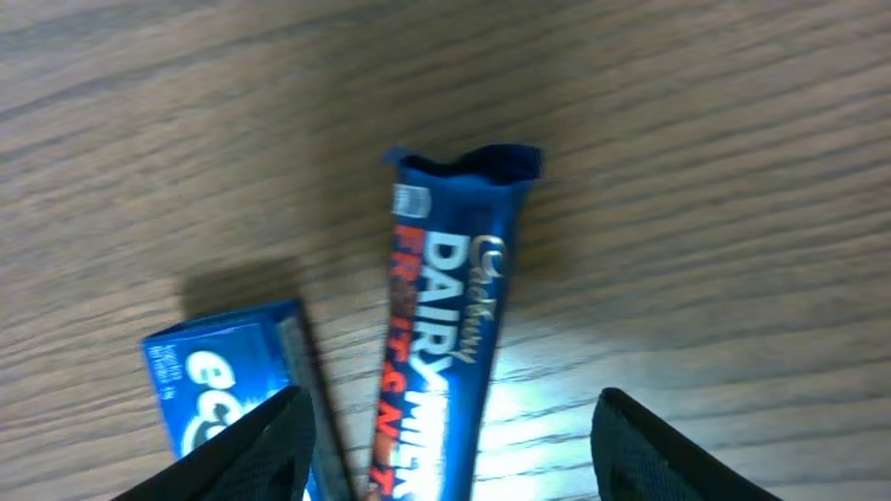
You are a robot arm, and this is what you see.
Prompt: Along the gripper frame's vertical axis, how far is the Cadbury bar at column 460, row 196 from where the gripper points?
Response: 37 millimeters up

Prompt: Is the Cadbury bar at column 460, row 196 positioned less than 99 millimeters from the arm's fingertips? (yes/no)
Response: yes

